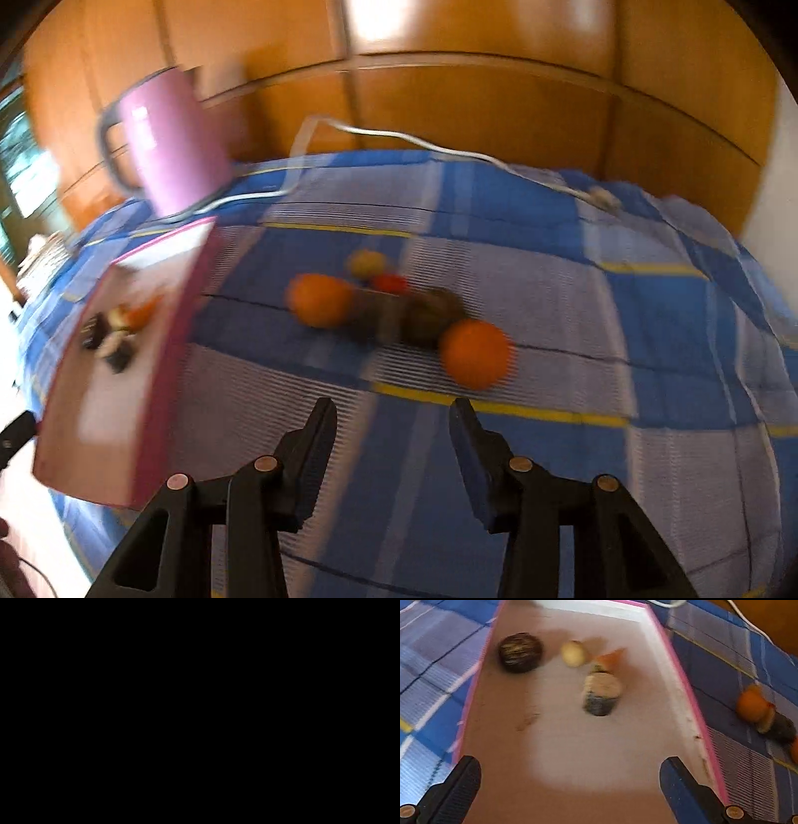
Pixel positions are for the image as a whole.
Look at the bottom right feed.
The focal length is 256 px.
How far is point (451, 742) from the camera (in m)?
0.174
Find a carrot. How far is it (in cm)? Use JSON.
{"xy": [608, 659], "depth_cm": 24.3}
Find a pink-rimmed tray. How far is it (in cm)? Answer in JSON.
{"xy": [676, 663], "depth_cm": 24.5}
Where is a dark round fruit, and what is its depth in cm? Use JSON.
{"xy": [519, 654], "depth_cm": 22.2}
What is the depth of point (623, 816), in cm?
15.8
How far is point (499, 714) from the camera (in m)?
0.199
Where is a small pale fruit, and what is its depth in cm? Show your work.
Pixel: (572, 654)
Edge pixels: (568, 641), (581, 666)
Size in the image = √((581 - 568)² + (666 - 641)²) = 28 px
True size ≈ 2.6 cm
Distance = focal length × true size / size in the image = 256 × 2.6 / 28 = 23.8 cm
